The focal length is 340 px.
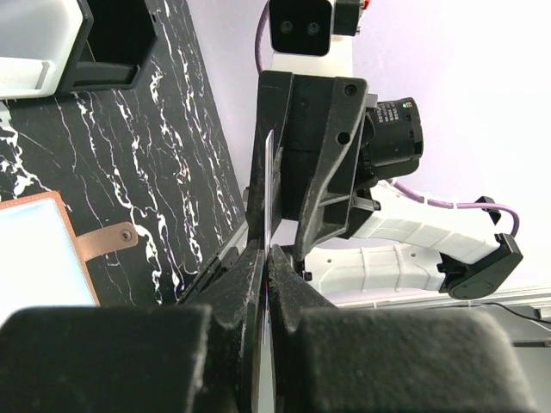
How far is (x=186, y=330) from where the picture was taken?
3.3 centimetres

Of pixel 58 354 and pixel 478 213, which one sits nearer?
pixel 58 354

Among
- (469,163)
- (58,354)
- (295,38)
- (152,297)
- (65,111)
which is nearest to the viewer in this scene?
(58,354)

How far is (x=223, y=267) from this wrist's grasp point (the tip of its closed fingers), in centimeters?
42.1

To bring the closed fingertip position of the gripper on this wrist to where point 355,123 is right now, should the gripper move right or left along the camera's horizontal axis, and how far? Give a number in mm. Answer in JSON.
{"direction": "right", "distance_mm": 54}

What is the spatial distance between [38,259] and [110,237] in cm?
5.6

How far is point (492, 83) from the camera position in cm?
63.8

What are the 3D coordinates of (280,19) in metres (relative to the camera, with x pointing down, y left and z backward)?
(-0.124, -0.007, -0.219)

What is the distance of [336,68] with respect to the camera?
0.232 meters

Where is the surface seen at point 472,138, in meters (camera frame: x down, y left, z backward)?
(-0.143, -0.409, -0.675)

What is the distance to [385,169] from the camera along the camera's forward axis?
318 mm

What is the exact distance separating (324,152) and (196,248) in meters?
0.349

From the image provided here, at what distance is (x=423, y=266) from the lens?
0.459 meters

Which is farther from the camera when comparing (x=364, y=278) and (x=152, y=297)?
(x=364, y=278)

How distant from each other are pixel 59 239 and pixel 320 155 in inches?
7.75

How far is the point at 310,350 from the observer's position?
3.2cm

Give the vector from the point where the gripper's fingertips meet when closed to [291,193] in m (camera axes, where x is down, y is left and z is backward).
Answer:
(-0.030, -0.018, -0.092)

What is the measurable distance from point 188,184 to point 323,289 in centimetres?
25.5

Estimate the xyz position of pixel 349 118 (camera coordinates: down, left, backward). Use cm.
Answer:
(-5.5, -4.8, -20.4)

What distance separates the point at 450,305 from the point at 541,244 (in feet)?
0.767

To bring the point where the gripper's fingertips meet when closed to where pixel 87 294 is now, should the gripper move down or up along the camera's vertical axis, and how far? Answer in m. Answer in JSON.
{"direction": "down", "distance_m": 0.047}

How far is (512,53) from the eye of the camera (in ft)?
2.028

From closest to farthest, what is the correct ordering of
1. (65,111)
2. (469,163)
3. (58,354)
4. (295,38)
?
1. (58,354)
2. (295,38)
3. (65,111)
4. (469,163)

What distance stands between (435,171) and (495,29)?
27.6cm

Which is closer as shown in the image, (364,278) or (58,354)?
(58,354)

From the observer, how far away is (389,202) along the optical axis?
36.8 centimetres

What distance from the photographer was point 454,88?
2.142ft
